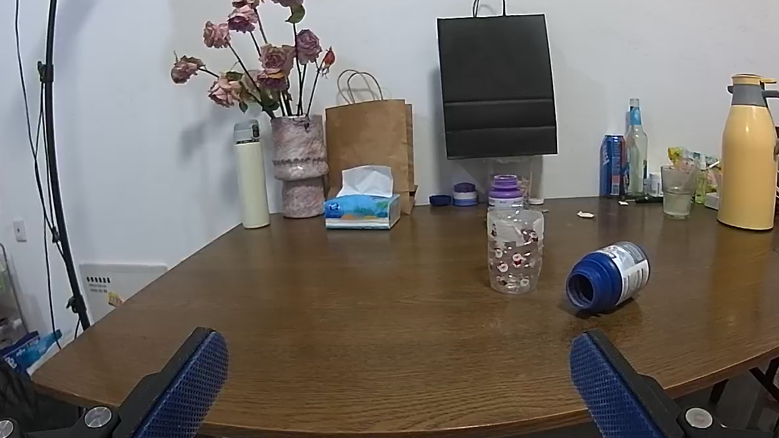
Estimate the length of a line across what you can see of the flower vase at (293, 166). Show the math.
Physical size ≈ 12.5 cm
Edges: (274, 167), (326, 165)
Size in the image = √((326 - 274)² + (167 - 165)²) = 52 px
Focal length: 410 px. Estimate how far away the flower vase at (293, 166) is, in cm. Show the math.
Depth = focal length × physical size / size in the image = 410 × 12.5 / 52 = 98.6 cm
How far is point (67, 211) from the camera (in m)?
1.075
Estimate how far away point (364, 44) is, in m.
0.962
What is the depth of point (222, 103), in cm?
80.1
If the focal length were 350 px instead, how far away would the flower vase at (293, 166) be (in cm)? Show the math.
Depth = focal length × physical size / size in the image = 350 × 12.5 / 52 = 84.1 cm
